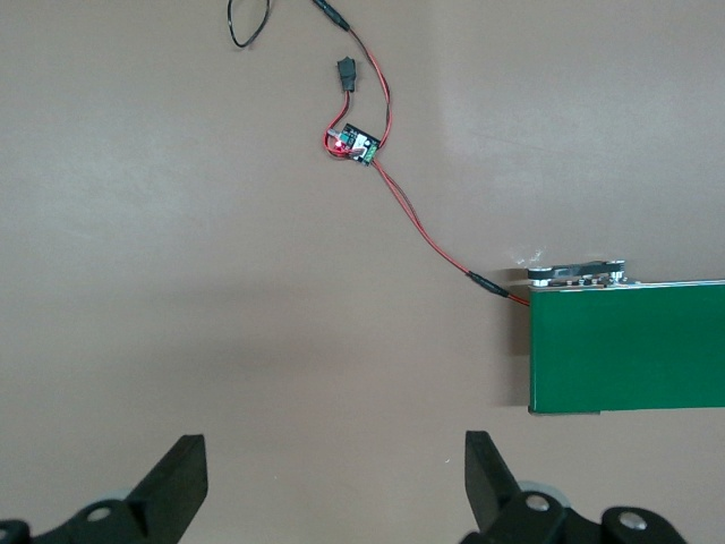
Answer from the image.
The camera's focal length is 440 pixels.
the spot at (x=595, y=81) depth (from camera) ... 52.9 centimeters
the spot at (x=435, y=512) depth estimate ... 62.8 centimeters
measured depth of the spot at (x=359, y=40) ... 53.6 centimeters
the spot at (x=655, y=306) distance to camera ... 49.7 centimeters
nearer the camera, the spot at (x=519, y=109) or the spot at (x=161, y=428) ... the spot at (x=519, y=109)
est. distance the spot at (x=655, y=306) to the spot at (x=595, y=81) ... 27.9 centimeters
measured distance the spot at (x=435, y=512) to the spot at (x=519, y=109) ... 56.1 centimeters
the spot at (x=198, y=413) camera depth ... 62.3 centimeters
